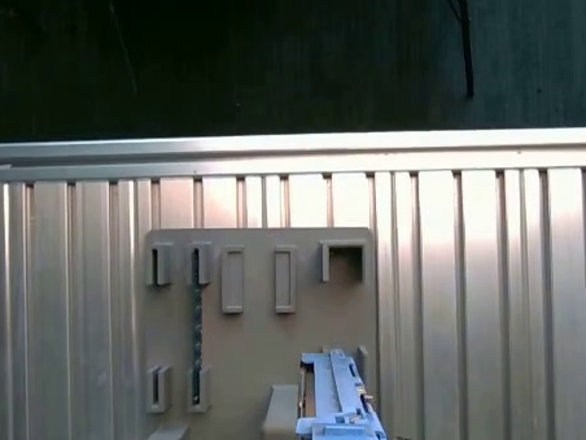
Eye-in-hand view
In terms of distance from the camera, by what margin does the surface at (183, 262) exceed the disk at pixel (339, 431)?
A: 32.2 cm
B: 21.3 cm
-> A
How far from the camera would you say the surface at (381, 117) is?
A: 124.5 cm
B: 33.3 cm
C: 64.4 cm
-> A
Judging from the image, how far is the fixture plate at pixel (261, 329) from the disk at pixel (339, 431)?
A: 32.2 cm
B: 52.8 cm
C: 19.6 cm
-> A
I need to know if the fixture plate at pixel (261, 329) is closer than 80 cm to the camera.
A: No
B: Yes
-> B
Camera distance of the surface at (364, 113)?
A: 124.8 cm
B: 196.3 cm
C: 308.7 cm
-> A
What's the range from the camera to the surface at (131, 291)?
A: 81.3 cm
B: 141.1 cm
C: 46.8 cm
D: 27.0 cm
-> C
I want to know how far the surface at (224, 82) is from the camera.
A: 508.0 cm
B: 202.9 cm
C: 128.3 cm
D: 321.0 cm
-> C
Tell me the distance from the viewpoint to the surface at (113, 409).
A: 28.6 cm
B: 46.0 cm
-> B
